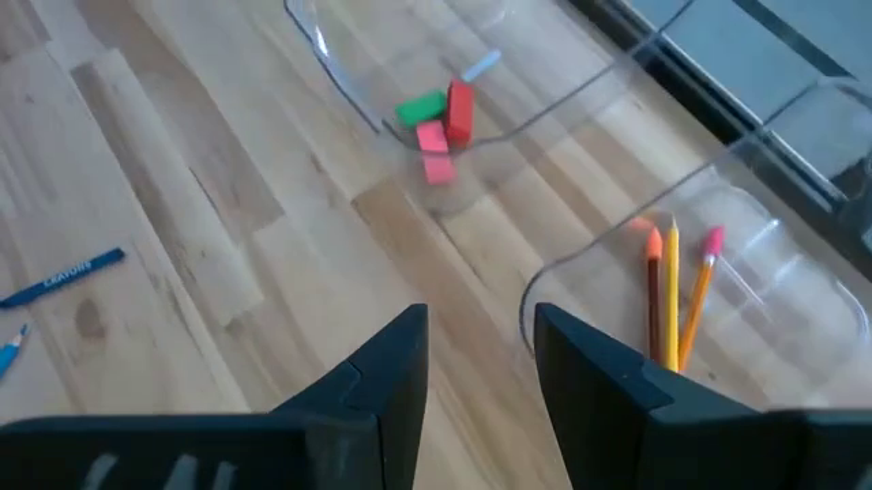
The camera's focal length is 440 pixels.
- Compute the depth of the blue pen at <25, 297> in camera coordinates.
(A) 6.2 in
(B) 23.8 in
(C) 12.2 in
(D) 3.2 in
- (C) 12.2 in
- Please report the left/right offset of the blue pen at <25, 297> from the gripper.
(A) right 12.1 in
(B) left 12.1 in
- (B) left 12.1 in
